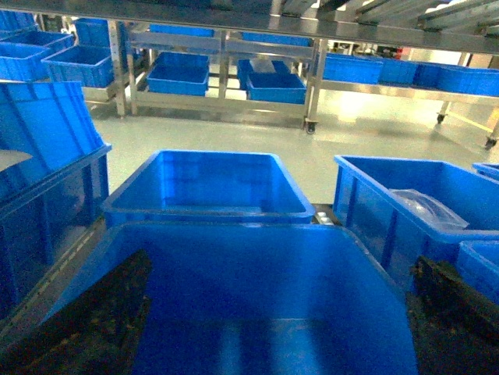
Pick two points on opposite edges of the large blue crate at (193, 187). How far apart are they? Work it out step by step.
Physical size: about 32.9 cm
Endpoints: (116, 189), (297, 185)
Apparent size = sqrt((297 - 116)^2 + (189 - 185)^2) = 181 px
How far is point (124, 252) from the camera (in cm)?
41.6
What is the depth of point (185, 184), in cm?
87.6
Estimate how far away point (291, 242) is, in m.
0.448
